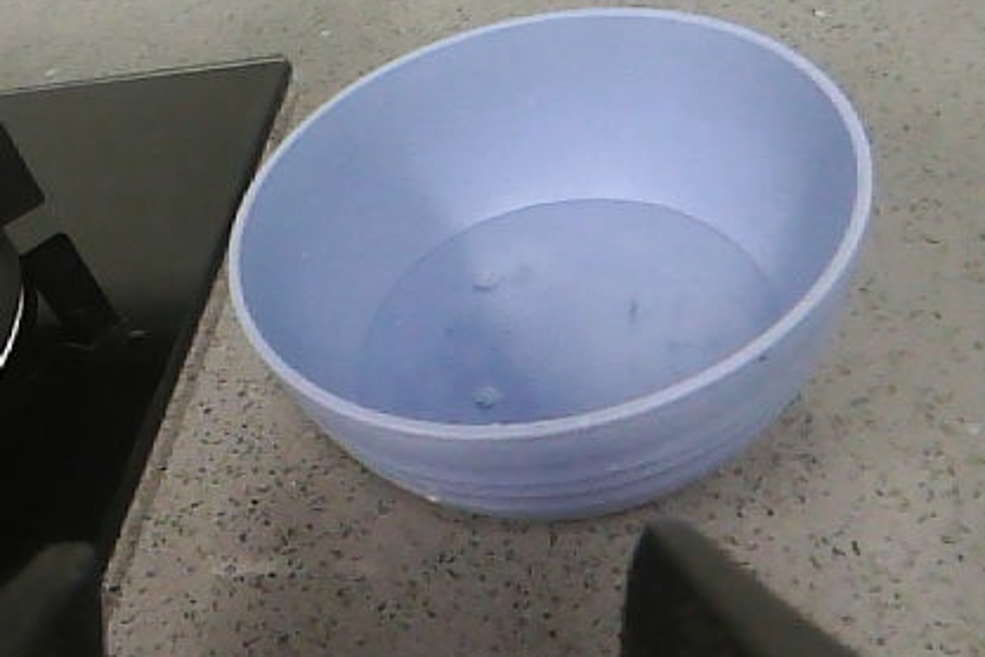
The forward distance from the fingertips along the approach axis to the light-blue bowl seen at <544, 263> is 8.6 inches.
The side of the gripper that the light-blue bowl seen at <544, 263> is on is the right.
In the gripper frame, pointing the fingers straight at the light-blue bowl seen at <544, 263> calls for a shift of 2.1 inches right and 1.4 inches down.
